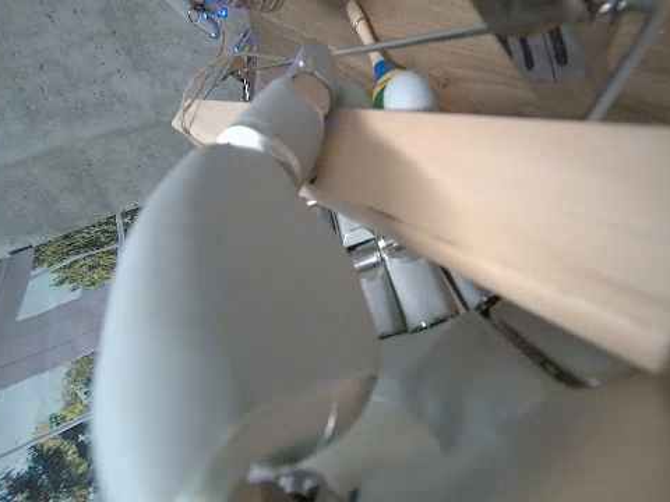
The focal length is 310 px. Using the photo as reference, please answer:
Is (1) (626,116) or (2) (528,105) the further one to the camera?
(2) (528,105)

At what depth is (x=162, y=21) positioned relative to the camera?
2.352 ft

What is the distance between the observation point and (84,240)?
75.9 cm

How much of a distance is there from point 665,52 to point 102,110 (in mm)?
960

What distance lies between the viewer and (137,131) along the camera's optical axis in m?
0.809

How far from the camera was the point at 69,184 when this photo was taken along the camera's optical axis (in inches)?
31.40

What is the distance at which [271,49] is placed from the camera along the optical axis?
736 millimetres

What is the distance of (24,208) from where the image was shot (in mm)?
777

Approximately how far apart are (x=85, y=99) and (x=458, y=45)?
83.0cm

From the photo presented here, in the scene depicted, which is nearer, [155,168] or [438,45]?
[438,45]

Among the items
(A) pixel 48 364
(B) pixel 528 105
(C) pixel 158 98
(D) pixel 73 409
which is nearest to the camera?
(B) pixel 528 105

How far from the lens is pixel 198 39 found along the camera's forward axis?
76.7 centimetres

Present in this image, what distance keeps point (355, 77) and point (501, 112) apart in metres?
0.251

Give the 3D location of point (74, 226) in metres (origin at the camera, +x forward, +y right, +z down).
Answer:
(0.855, -0.720, -0.061)

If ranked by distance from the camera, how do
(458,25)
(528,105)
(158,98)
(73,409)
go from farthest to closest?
(158,98) → (73,409) → (458,25) → (528,105)

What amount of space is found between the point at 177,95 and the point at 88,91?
0.187m

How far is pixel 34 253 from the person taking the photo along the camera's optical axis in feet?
2.455

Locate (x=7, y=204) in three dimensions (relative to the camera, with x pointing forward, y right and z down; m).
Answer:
(0.757, -0.802, -0.105)

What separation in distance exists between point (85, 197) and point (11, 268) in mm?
222

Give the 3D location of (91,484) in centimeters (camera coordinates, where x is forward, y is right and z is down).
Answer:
(40.4, -32.4, 28.6)

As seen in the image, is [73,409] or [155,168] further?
[155,168]

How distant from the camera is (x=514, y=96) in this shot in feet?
0.870

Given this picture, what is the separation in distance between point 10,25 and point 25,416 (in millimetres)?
672
